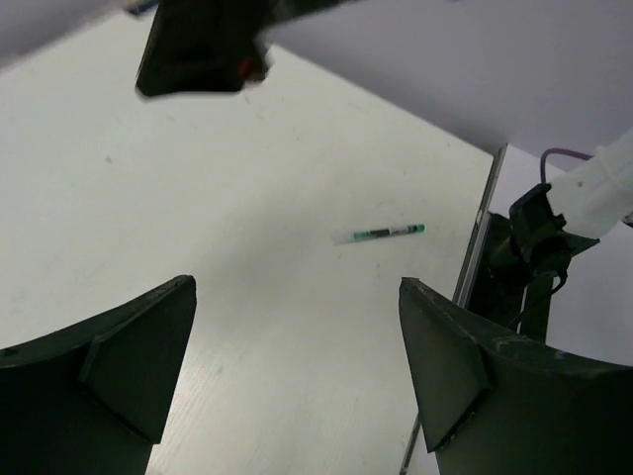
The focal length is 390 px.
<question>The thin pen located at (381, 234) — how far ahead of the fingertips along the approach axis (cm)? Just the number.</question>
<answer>26.5</answer>
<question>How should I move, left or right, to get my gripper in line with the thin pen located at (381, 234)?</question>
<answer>right</answer>
